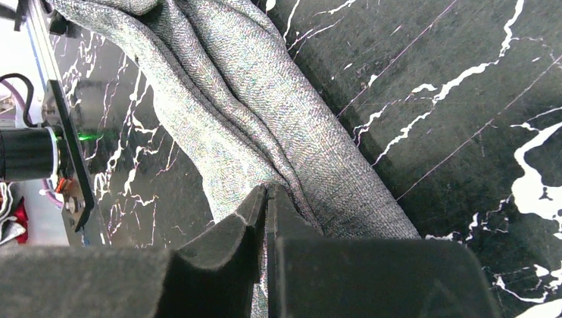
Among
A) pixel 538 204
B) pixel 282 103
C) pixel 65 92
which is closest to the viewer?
pixel 538 204

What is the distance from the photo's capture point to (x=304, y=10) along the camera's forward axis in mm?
145

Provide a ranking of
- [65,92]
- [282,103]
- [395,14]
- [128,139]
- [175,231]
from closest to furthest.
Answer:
[395,14] < [282,103] < [175,231] < [128,139] < [65,92]

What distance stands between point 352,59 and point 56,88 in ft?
1.43

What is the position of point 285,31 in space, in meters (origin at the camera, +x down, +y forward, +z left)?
(-0.060, 0.153, -0.002)

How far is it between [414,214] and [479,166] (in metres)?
0.03

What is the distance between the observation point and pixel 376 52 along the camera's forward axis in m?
0.12

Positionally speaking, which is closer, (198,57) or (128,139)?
(198,57)

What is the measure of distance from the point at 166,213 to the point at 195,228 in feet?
0.12

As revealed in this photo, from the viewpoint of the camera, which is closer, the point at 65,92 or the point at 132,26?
the point at 132,26

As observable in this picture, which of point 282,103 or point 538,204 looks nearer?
point 538,204

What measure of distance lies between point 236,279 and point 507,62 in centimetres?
9.8

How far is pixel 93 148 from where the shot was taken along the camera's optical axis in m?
0.34

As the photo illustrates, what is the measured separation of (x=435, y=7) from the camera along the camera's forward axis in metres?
0.11

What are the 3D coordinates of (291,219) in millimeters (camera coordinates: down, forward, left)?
(19, 101, -3)

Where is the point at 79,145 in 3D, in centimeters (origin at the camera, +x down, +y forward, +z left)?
(-1.5, 38.1, 23.5)

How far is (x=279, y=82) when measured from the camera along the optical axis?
14.0 cm

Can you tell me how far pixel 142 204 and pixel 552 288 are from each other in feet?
0.86

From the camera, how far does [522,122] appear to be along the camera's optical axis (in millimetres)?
94

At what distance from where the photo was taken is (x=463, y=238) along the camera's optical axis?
10.7cm

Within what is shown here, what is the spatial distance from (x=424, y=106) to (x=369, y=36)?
1.38 inches

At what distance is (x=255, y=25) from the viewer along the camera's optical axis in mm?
149

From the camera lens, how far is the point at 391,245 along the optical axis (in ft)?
0.11
